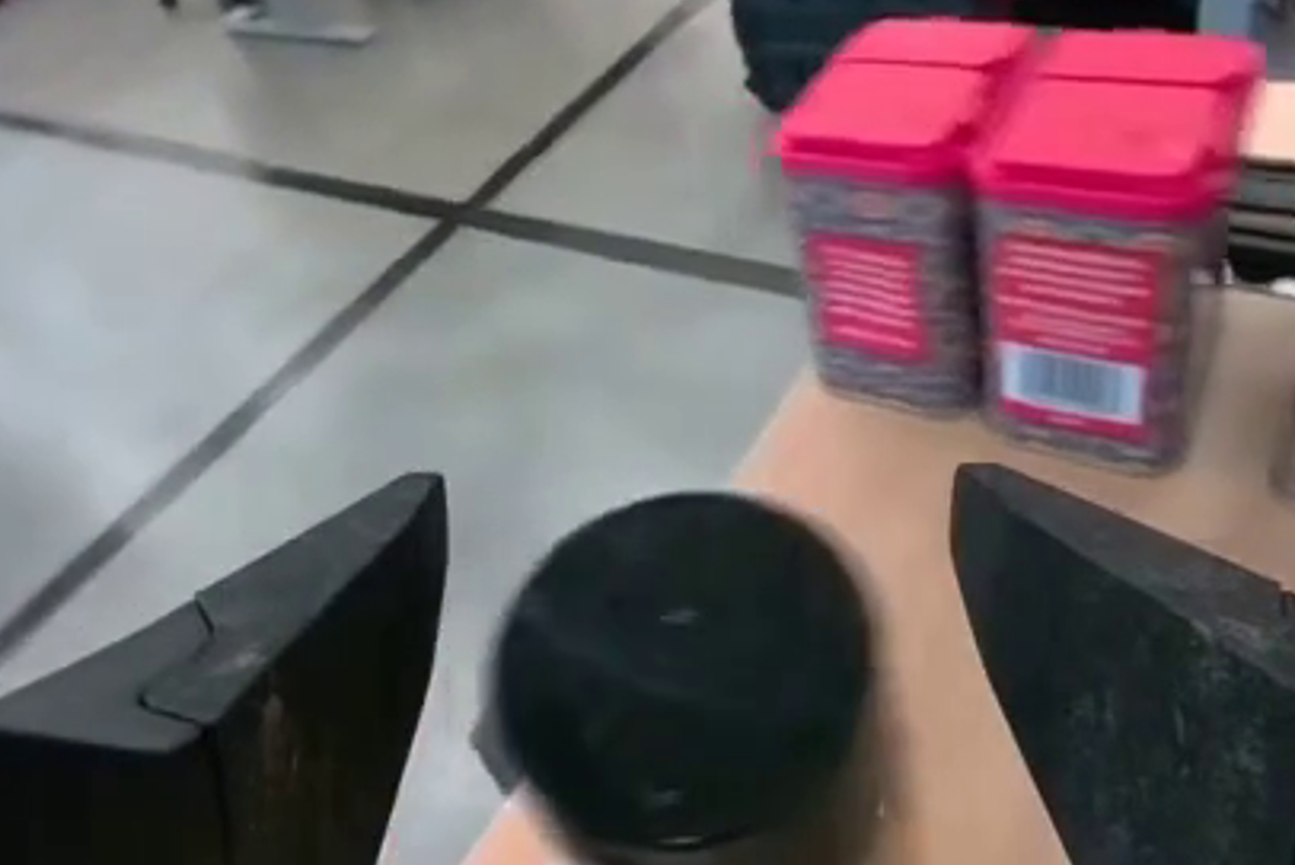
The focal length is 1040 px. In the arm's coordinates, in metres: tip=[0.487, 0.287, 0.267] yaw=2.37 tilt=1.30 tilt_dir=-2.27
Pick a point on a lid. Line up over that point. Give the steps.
Lid: at (680, 675)
Where the gripper would land: (733, 604)
Gap right in the picture ≈ -0.006 m
Gap up in the picture ≈ -0.008 m
Picture right, in the arm's axes = (cos(yaw), sin(yaw)) = (cos(2.37), sin(2.37)) = (-0.717, 0.697)
Picture up, in the arm's axes = (-sin(yaw), cos(yaw)) = (-0.697, -0.717)
Move = gap right × picture right + gap up × picture up = -0.006 × (-0.717, 0.697) + (-0.008) × (-0.697, -0.717) = (0.010, 0.002) m
New position = tip + move = (0.487, 0.287) + (0.010, 0.002) = (0.497, 0.289) m
Distance to move = √(0.010² + 0.002²) = 0.010 m
Lined up before the move (within 0.02 m)? 0.010 < 0.02, so yes
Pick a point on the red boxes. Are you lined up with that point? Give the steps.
Red boxes: at (1082, 228)
Where the gripper would land: (733, 604)
Gap right in the picture ≈ 0.078 m
Gap up in the picture ≈ 0.108 m
Picture right, in the arm's axes = (cos(yaw), sin(yaw)) = (cos(2.37), sin(2.37)) = (-0.717, 0.697)
Picture up, in the arm's axes = (-sin(yaw), cos(yaw)) = (-0.697, -0.717)
Move = gap right × picture right + gap up × picture up = 0.078 × (-0.717, 0.697) + 0.108 × (-0.697, -0.717) = (-0.131, -0.023) m
New position = tip + move = (0.487, 0.287) + (-0.131, -0.023) = (0.356, 0.264) m
Distance to move = √((-0.131)² + (-0.023)²) = 0.133 m
Lined up (within 0.02 m)? 0.133 ≥ 0.02, so no
